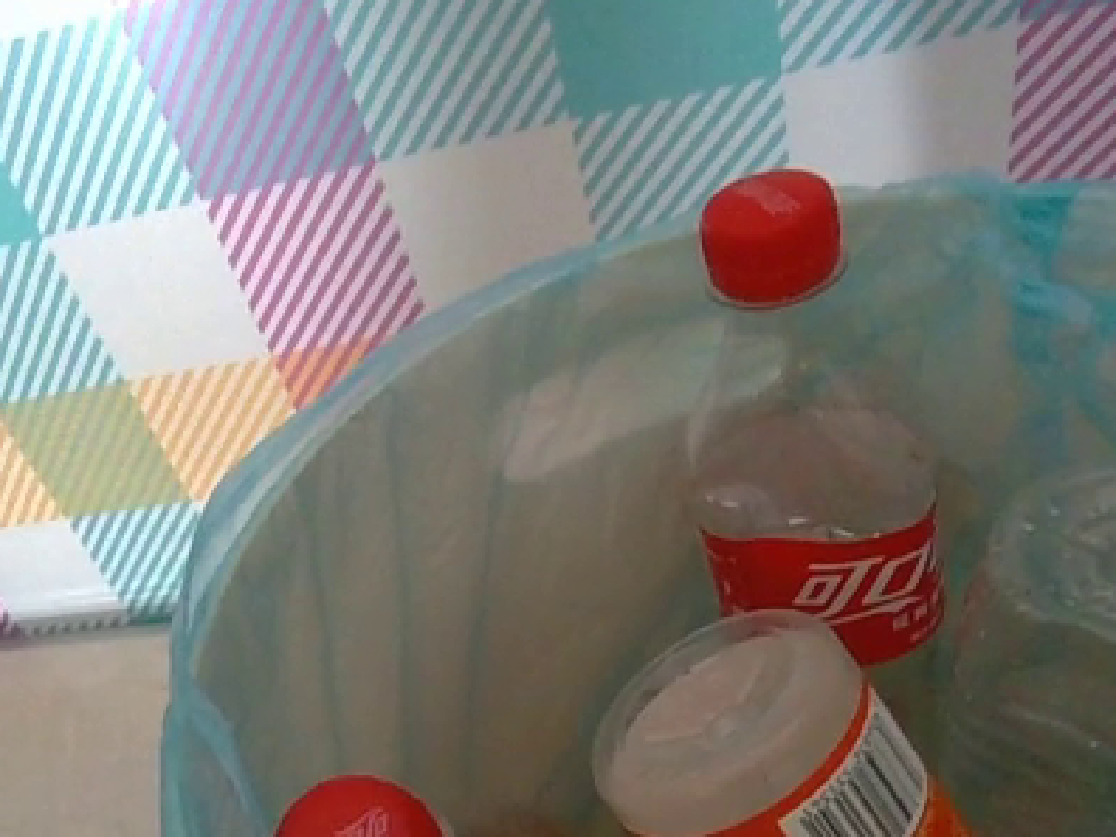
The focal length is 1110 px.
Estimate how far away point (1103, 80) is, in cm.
43.2
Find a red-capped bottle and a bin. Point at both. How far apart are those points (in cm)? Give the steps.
Red-capped bottle: pixel (813, 480), depth: about 27.6 cm
Bin: pixel (443, 565), depth: about 29.0 cm
Gap in the image plane: about 9.4 cm
Depth gap = 29.0 - 27.6 = 1.4 cm
Distance = sqrt(gap in the image plane^2 + depth gap^2) = sqrt(9.4^2 + 1.4^2) = 9.5 cm
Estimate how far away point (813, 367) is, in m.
0.266
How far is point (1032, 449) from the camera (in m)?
0.268
